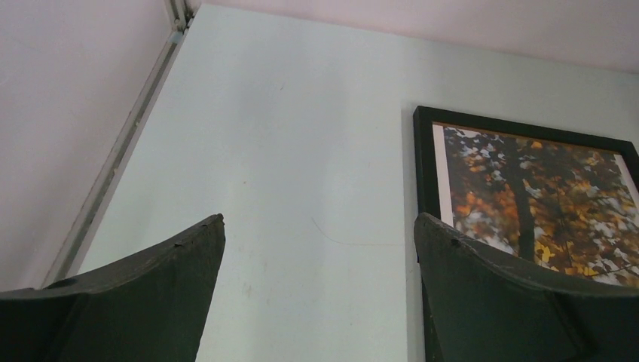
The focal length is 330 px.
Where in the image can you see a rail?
(128, 143)

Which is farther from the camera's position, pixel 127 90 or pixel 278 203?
pixel 127 90

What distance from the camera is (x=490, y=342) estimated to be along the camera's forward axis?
8.3 centimetres

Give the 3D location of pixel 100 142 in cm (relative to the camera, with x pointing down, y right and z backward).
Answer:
(-5.0, -29.0, -42.1)

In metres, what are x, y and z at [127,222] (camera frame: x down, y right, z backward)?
(0.045, -0.213, -0.354)

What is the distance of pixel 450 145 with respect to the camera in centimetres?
45.2

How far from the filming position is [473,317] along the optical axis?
0.09 metres

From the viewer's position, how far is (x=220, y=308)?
0.32 m

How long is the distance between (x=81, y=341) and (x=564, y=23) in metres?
0.72

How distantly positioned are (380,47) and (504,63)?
0.23m

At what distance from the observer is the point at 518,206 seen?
41.6 centimetres

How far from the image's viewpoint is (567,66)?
0.59 m

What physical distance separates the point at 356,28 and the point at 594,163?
430mm

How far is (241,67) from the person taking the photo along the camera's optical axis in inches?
19.38

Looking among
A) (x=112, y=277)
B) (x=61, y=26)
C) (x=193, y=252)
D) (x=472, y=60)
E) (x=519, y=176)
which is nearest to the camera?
(x=112, y=277)

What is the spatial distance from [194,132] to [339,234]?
23.1 centimetres

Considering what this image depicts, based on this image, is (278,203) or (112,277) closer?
(112,277)

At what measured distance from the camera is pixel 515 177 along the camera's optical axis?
0.44 metres
